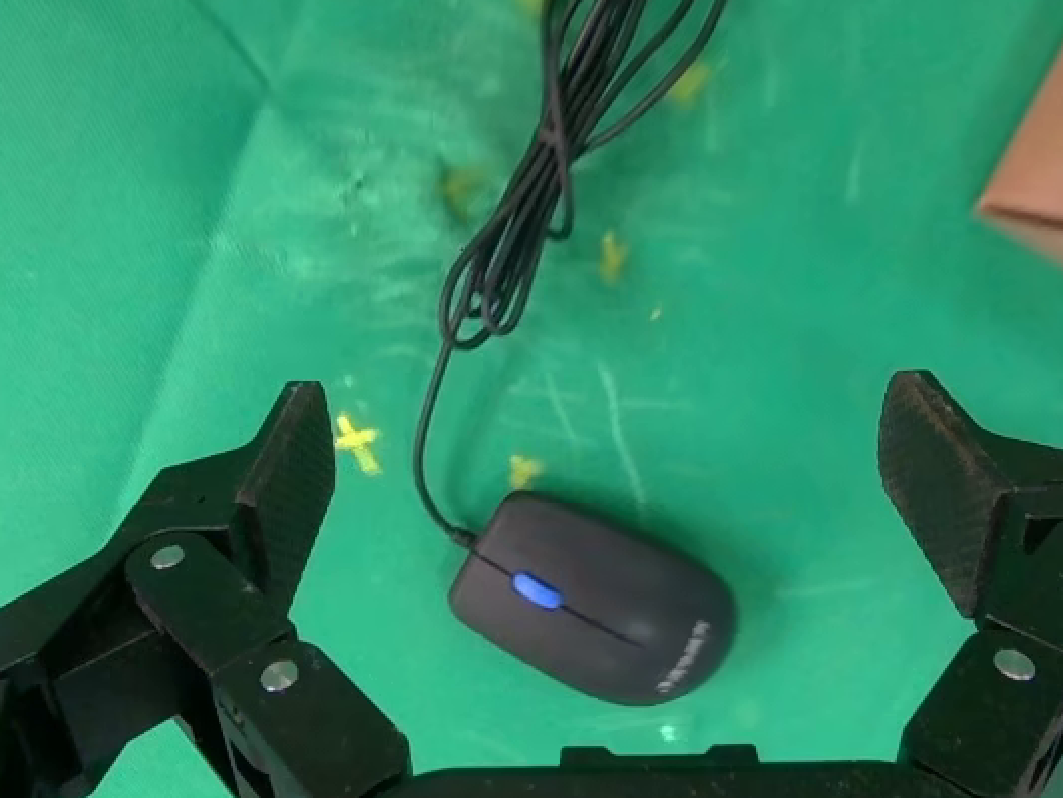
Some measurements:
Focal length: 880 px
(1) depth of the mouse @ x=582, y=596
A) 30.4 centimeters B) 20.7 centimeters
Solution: A)
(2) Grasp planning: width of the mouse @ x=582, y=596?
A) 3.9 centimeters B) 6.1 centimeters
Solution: B)
